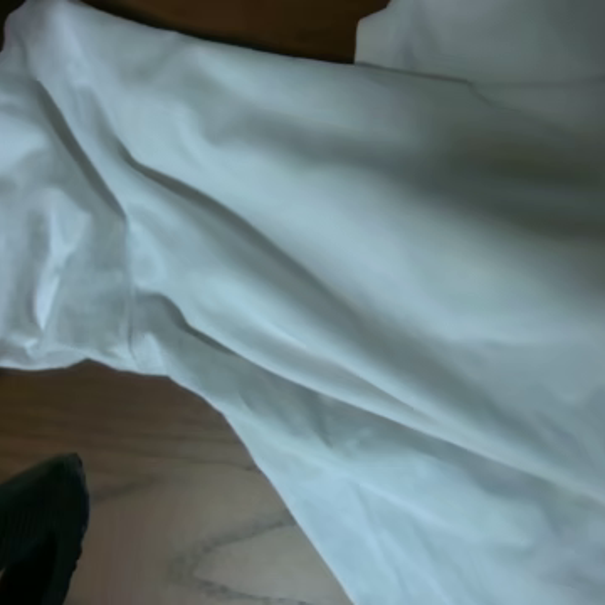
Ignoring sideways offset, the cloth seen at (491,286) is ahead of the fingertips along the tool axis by seventeen centimetres.
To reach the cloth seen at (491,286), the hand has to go right.
